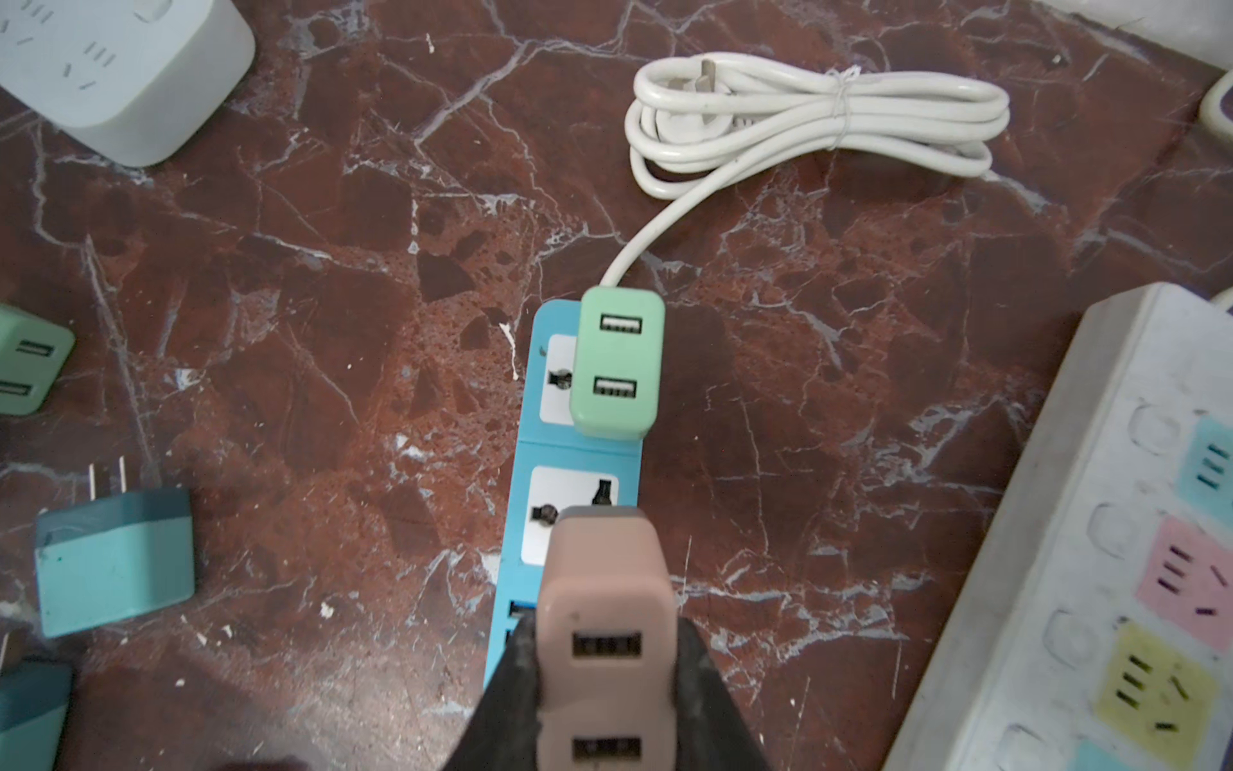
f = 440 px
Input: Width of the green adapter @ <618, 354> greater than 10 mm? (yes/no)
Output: yes
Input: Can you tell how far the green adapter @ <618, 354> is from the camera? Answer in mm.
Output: approximately 128 mm
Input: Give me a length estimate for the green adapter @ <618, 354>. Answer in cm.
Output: approximately 4 cm
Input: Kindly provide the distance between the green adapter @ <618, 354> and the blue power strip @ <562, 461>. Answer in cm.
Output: approximately 6 cm
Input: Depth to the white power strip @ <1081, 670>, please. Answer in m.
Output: approximately 0.15 m
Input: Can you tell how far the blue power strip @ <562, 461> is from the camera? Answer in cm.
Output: approximately 17 cm
